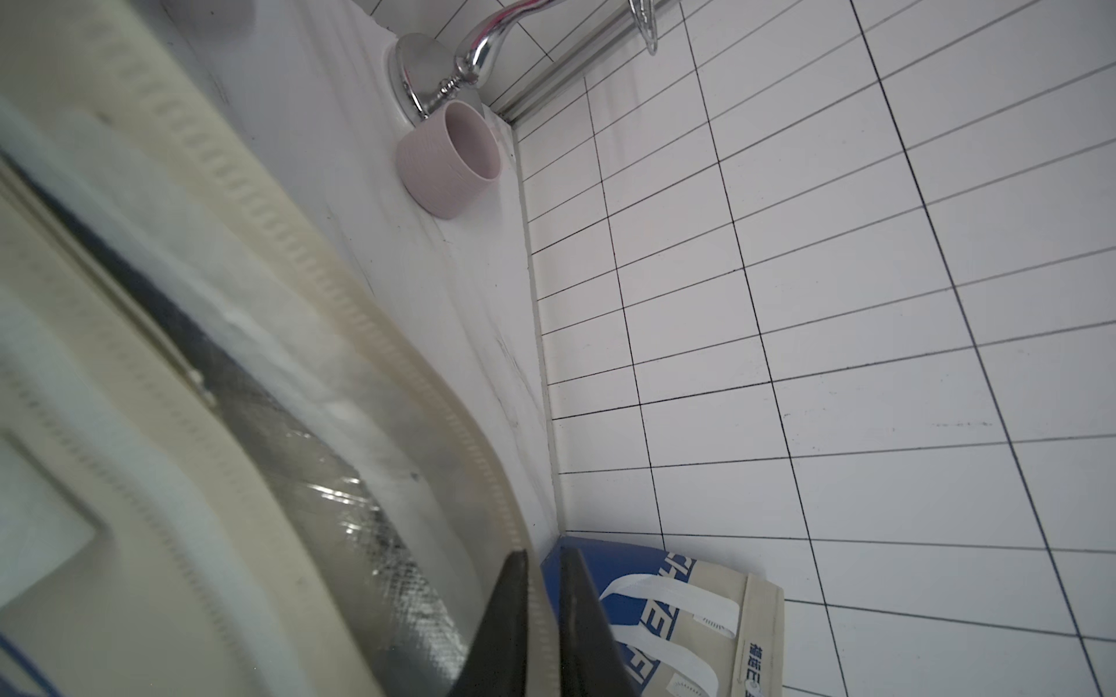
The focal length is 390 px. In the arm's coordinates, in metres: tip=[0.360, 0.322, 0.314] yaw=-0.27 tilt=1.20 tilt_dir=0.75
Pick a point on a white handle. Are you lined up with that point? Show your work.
White handle: at (715, 608)
Spot straight below the gripper: (182, 555)
Offset right in the image ≈ 0.361 m
Offset up in the image ≈ -0.040 m
Image right, in the arm's axes = (cos(yaw), sin(yaw)) = (cos(-0.27), sin(-0.27)) = (0.964, -0.267)
Image up, in the arm's axes = (-sin(yaw), cos(yaw)) = (0.267, 0.964)
Move = offset right × image right + offset up × image up = 0.361 × (0.964, -0.267) + (-0.040) × (0.267, 0.964) = (0.337, -0.135) m
Target = tip + move = (0.360, 0.322) + (0.337, -0.135) = (0.697, 0.187) m
Distance to move = √(0.337² + (-0.135)²) = 0.363 m
Lined up (within 0.02 m)? 0.363 ≥ 0.02, so no
